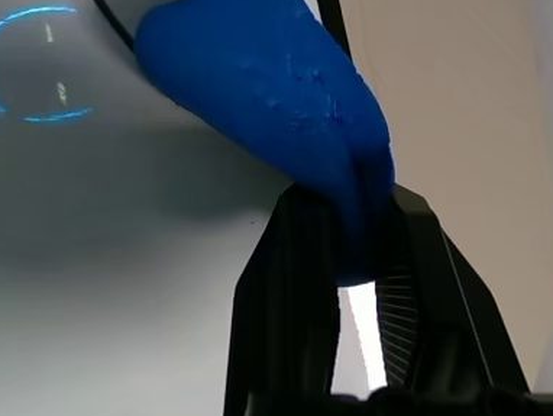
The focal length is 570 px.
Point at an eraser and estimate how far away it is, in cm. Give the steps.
Location: (261, 77)
Edges: (207, 124), (316, 20)
Size in pixels = sqrt((316 - 207)^2 + (124 - 20)^2) = 151 px
Real size ≈ 3.2 cm
Depth = focal length * real size / size in pixels = 570 * 3.2 / 151 = 12.1 cm
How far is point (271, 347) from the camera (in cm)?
7.9
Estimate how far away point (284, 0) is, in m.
0.117
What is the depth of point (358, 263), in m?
0.122
